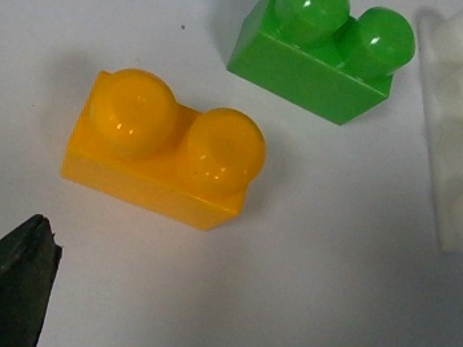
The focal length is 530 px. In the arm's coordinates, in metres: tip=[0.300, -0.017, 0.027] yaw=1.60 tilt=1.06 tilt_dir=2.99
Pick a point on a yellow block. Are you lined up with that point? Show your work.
Yellow block: at (164, 149)
Going straight down, the gripper lands at: (142, 328)
Gap right in the image ~ -0.008 m (measured in the arm's xy plane; from this camera angle, the point appears right of the landing spot)
Gap up in the image ~ 0.048 m
Image right, in the arm's axes = (cos(yaw), sin(yaw)) = (cos(1.60), sin(1.60)) = (-0.029, 1.000)
Image up, in the arm's axes = (-sin(yaw), cos(yaw)) = (-1.000, -0.029)
Move = gap right * image right + gap up * image up = -0.008 * (-0.029, 1.000) + 0.048 * (-1.000, -0.029) = (-0.048, -0.009) m
Target = tip + move = (0.300, -0.017) + (-0.048, -0.009) = (0.252, -0.026) m
Distance to move = sqrt((-0.048)**2 + (-0.009)**2) = 0.049 m
Lined up (within 0.02 m)? 0.049 >= 0.02, so no
